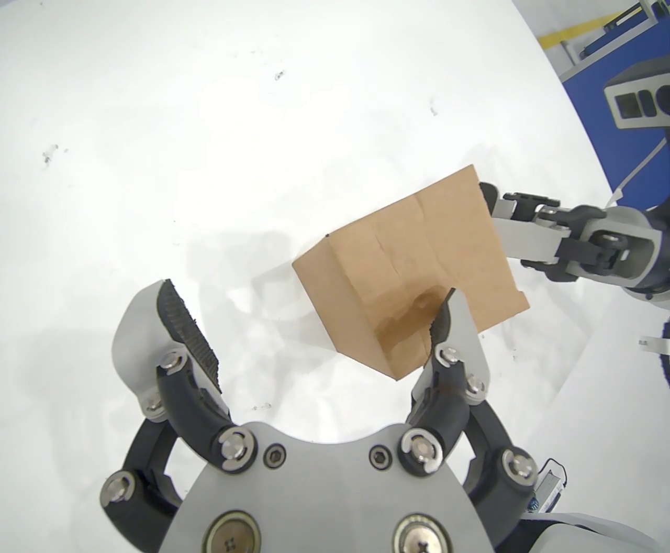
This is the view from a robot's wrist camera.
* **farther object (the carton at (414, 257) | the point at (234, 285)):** the point at (234, 285)
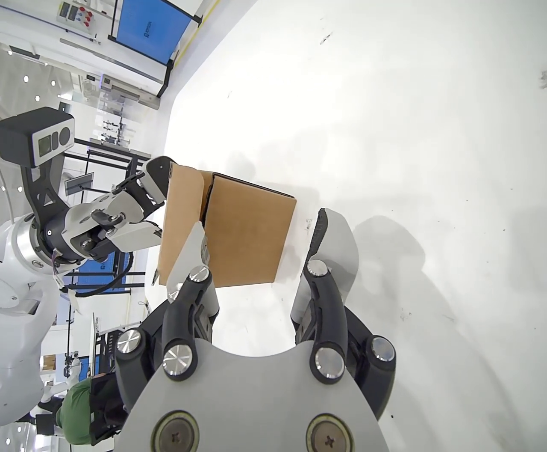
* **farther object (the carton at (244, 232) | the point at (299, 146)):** the point at (299, 146)
